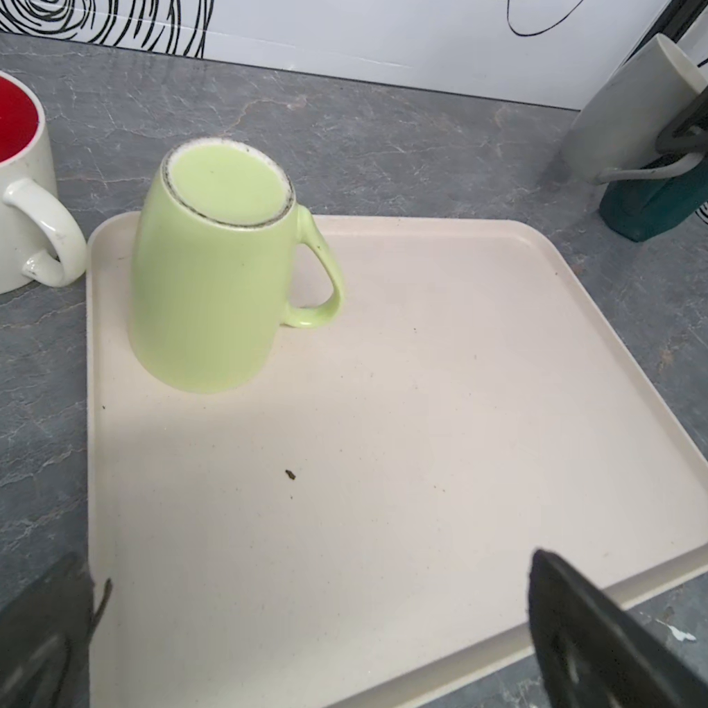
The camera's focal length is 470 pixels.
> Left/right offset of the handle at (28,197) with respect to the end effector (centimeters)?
left: 13.0 centimeters
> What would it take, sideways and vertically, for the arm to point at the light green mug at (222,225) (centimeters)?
left: 3.6 centimeters, up: 3.1 centimeters
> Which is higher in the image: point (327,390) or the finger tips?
point (327,390)
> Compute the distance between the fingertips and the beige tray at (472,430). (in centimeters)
22.2 centimeters
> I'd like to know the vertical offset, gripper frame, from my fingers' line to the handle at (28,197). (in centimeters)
up: 3.3 centimeters
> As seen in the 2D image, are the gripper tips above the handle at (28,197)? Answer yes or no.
no
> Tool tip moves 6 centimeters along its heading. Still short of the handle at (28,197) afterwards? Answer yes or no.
yes
